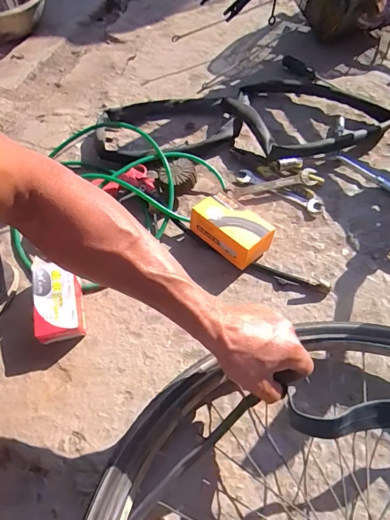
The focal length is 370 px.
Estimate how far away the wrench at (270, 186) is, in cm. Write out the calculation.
Opposite edges: (227, 193), (317, 175)
True span across the line of sight ≈ 17.4 cm
Span in the image = √((317 - 227)² + (193 - 175)²) = 92 px
Depth = focal length × true span / span in the image = 370 × 17.4 / 92 = 70.0 cm
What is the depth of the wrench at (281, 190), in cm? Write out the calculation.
Opposite edges: (235, 180), (324, 182)
True span across the line of sight ≈ 16.9 cm
Span in the image = √((324 - 235)² + (182 - 180)²) = 89 px
Depth = focal length × true span / span in the image = 370 × 16.9 / 89 = 70.3 cm
